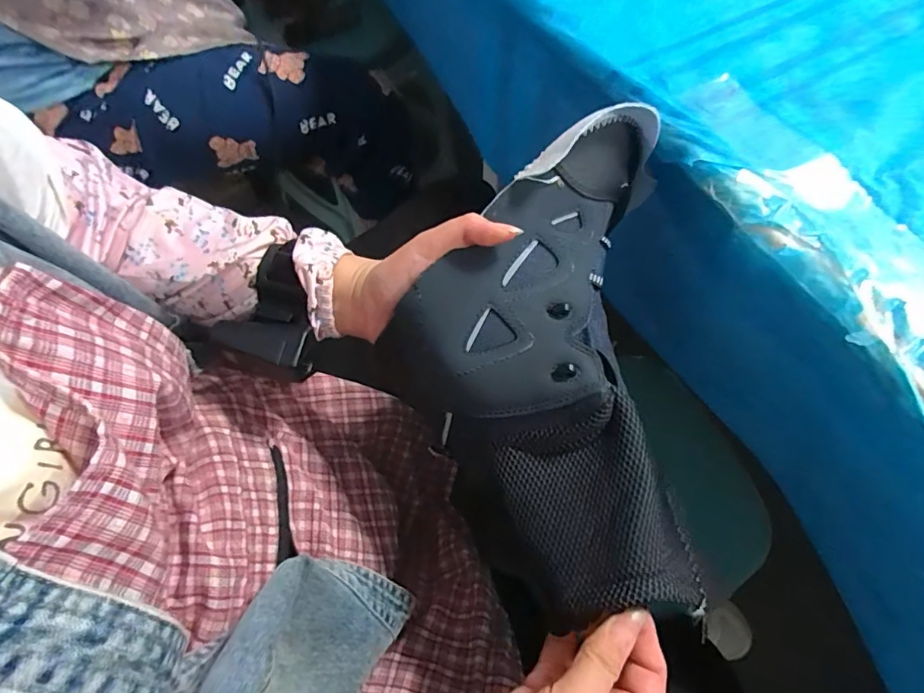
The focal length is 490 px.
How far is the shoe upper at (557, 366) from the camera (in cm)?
29.4
